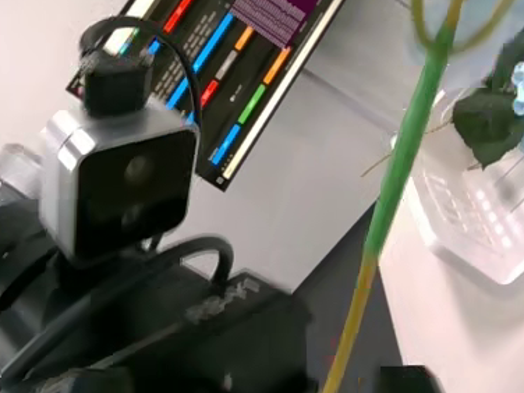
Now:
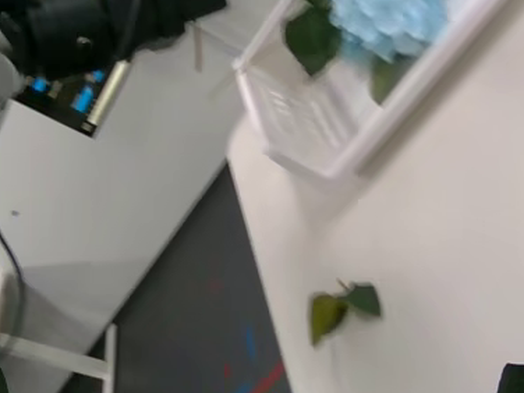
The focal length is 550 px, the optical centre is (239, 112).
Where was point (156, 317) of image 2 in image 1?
hidden
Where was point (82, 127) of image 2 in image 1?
[217, 181]
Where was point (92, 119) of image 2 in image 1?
[226, 173]
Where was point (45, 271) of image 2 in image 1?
hidden
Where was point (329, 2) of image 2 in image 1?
[513, 87]
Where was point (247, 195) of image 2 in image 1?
[393, 283]
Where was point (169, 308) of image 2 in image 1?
hidden
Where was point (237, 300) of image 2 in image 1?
[354, 382]
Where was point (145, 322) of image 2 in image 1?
hidden
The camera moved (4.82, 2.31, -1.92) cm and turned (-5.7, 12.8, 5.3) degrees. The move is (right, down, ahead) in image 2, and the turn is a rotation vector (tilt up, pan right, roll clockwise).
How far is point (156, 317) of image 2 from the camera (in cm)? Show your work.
In image 1: hidden, so can't triangulate
Depth ≈ 276.0 cm
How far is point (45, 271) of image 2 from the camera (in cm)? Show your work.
In image 1: hidden, so can't triangulate
Depth ≈ 289.3 cm
